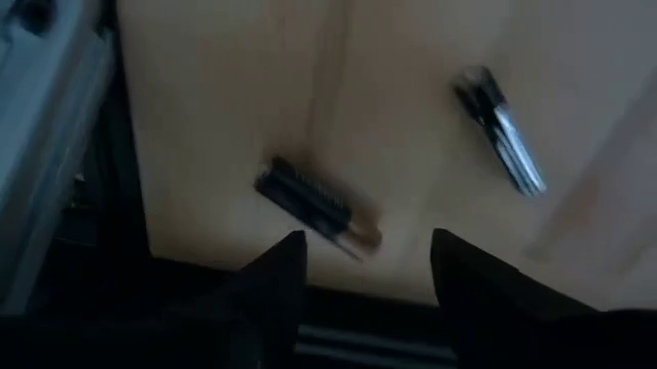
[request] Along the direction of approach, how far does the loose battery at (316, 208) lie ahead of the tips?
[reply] about 1.0 cm
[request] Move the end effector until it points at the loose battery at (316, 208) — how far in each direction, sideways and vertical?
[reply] 1.6 cm to the left; 0.8 cm up
